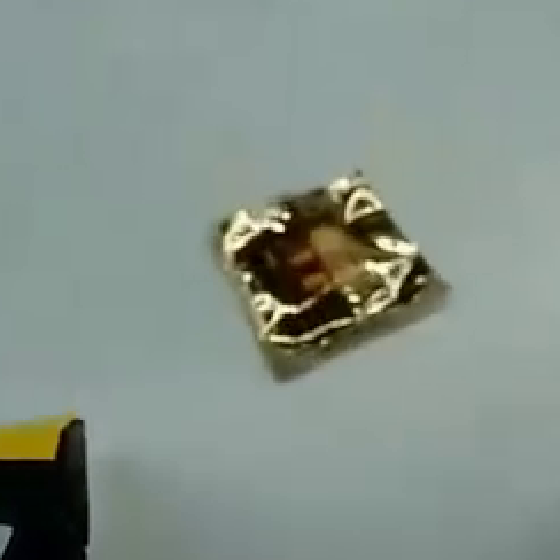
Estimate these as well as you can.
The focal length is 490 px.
the crinkled gold foil packet at pixel (324, 269) real width (millimeters)	61
depth of the crinkled gold foil packet at pixel (324, 269) (millimeters)	166
